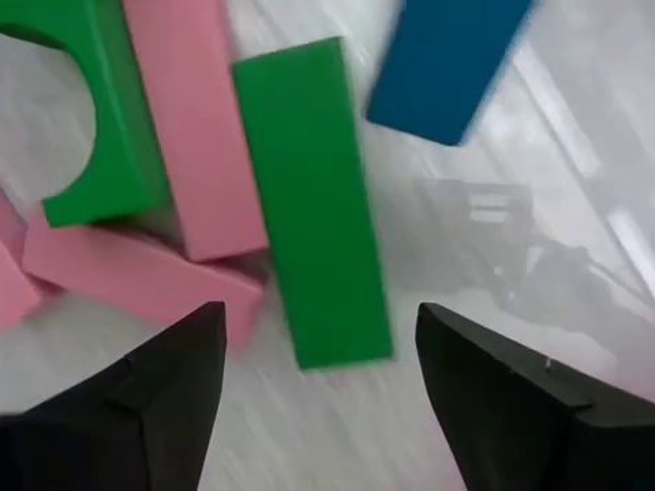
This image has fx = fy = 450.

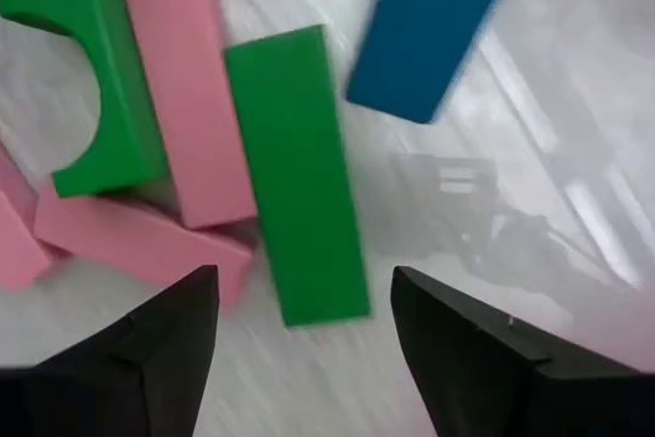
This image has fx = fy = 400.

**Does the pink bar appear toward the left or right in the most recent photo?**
Left.

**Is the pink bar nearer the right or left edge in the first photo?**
Left.

